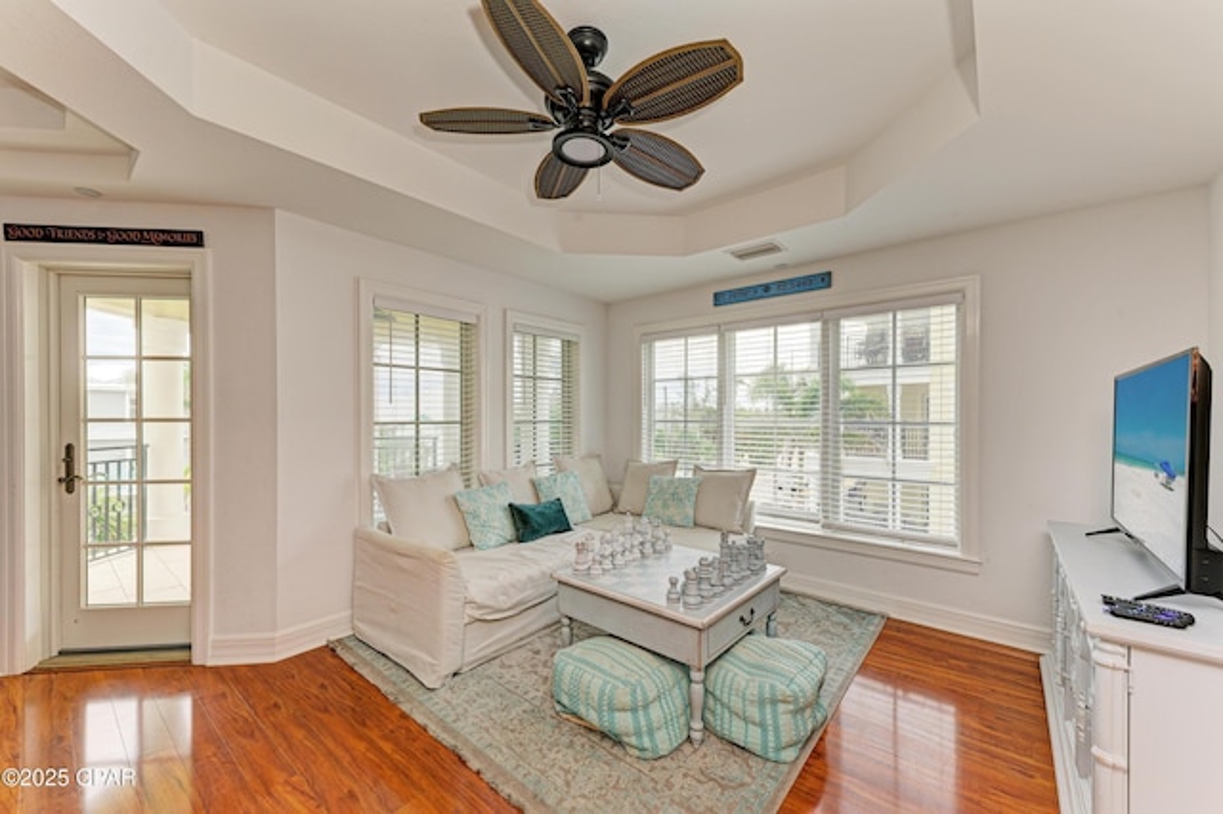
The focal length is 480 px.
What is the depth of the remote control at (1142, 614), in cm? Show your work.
Edge pixels: (1102, 604), (1195, 621)
Physical span across the view ≈ 27.0 cm
Span in the image = sqrt((1195 - 1102)^2 + (621 - 604)^2) = 95 px
Depth = focal length * physical span / span in the image = 480 * 27.0 / 95 = 136.4 cm
